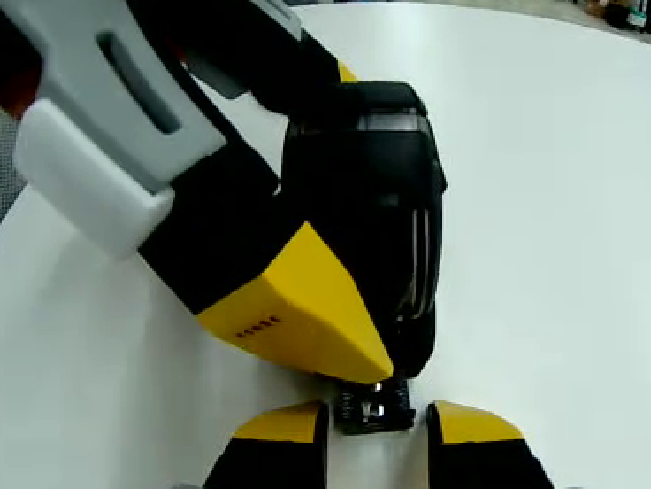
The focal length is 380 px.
The case @ 384,208 and the black circuit board @ 372,408: which is further from the camera?
the black circuit board
Estimate depth: the point at 515,186. A rough figure will do.
19 centimeters
How far apart are the case @ 384,208 and the point at 605,394 in real space, point to point? A rough figure will do.
12 centimeters
Pick the nearer of the point at 176,309 and the point at 605,394.
the point at 605,394
the depth at the point at 630,427? A rough figure will do.
10 centimeters
how far the black circuit board @ 372,408 from the point at 515,186
A rough figure will do.
15 centimeters
Which is closer to the camera if you compare the point at 575,449 and the point at 257,124?
the point at 575,449
